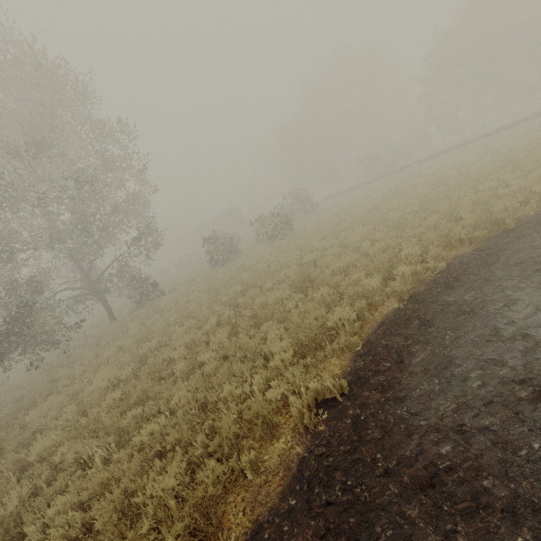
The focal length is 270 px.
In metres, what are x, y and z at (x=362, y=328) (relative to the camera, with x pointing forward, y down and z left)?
(5.89, 1.26, -2.00)

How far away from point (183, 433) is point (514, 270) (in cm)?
706

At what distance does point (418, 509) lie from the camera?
2.67m

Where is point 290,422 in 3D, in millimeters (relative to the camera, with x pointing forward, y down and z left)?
(4363, 2448, -320)

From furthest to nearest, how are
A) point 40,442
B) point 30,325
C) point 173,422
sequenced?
point 30,325
point 40,442
point 173,422

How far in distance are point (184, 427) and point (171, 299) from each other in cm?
1305

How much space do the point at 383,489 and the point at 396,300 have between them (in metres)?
4.08

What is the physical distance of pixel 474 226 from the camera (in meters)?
7.41

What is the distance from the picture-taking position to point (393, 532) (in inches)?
102

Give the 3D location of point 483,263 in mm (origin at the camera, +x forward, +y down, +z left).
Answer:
(6172, -164, -4851)

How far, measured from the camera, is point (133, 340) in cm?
1280

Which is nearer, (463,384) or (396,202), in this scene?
(463,384)

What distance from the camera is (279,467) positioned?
3.73 metres

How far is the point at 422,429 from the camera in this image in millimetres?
3367

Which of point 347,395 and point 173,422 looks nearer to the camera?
point 347,395

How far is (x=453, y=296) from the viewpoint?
5.55m

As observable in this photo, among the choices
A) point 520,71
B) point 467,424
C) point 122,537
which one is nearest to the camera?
point 467,424

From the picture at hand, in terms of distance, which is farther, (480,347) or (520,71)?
(520,71)

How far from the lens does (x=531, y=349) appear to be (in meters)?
3.73
